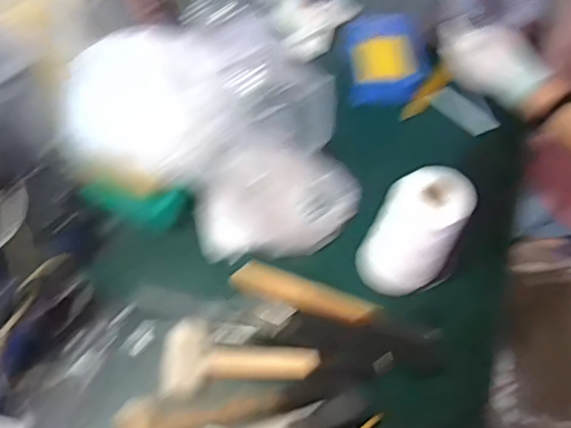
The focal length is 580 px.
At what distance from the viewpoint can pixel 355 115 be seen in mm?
1018

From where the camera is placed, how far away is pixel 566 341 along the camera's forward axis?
124.8cm

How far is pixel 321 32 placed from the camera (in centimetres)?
105.6

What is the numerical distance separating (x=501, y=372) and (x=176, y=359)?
984 mm

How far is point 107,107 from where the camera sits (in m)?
0.722

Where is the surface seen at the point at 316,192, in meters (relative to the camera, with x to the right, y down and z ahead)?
(0.043, -0.030, 0.804)

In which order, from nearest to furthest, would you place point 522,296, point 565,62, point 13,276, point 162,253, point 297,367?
point 13,276 < point 297,367 < point 162,253 < point 565,62 < point 522,296

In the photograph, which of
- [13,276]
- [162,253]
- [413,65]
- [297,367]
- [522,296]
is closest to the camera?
[13,276]

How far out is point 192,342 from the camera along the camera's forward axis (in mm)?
677

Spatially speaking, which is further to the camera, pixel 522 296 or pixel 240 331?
pixel 522 296

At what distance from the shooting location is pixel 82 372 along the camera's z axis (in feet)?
2.296

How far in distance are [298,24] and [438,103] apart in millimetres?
296

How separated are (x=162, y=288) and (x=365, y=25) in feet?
1.785

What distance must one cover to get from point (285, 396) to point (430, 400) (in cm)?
17.9

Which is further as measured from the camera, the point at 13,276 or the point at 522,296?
the point at 522,296

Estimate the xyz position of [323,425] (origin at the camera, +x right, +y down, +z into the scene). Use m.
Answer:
(0.043, 0.239, 0.652)

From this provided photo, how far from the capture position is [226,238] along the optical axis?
779 millimetres

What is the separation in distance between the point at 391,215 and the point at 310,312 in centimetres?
16.2

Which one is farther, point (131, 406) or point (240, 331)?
point (240, 331)

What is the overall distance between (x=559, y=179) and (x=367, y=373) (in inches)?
26.31

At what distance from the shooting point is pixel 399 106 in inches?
38.32

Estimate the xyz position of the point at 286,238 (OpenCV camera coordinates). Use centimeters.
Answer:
(0.1, 3.4, 78.1)

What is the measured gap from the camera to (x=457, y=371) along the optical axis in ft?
2.451
